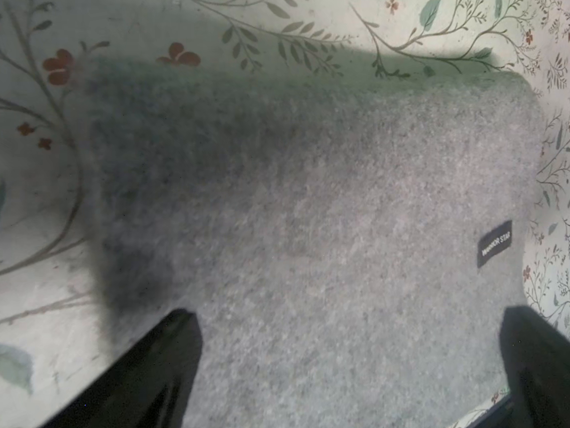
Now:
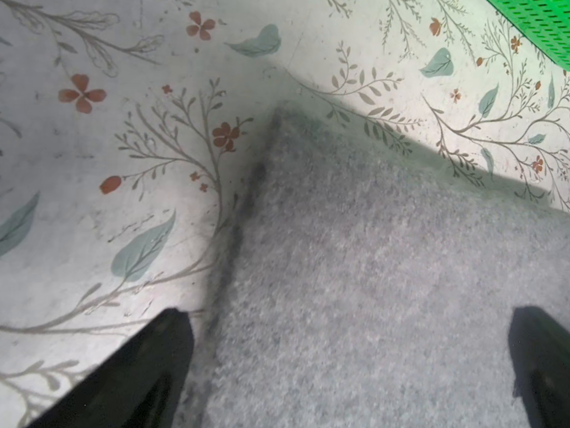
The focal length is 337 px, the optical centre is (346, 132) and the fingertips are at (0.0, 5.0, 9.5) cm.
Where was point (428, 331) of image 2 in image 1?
[379, 255]
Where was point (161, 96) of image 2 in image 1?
out of view
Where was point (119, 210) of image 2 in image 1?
out of view
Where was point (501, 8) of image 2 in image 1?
out of view
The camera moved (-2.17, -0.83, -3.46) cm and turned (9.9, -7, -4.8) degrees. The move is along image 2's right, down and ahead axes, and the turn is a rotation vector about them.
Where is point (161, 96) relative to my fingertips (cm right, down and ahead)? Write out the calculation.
Match in image 1: out of view, so can't triangulate
Depth: about 15.0 cm
Right of the camera = (x - centre x) * depth / focal length = (161 - 346) * 15.0 / 337 = -8.2 cm
Down from the camera = (y - centre y) * depth / focal length = (96 - 132) * 15.0 / 337 = -1.6 cm
From the fingertips = (right, down, depth) - fingertips = (-8.2, -1.6, 15.0) - (0.0, 5.0, 9.5) = (-8.2, -6.6, 5.5) cm
Would closing now pinch that exact spot? no
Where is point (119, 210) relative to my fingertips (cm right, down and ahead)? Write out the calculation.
Match in image 1: out of view, so can't triangulate
Depth: about 14.3 cm
Right of the camera: about -9.6 cm
Down from the camera: about 3.1 cm
From the fingertips = (right, down, depth) - fingertips = (-9.6, 3.1, 14.3) - (0.0, 5.0, 9.5) = (-9.6, -1.9, 4.8) cm
Would closing now pinch that exact spot? no
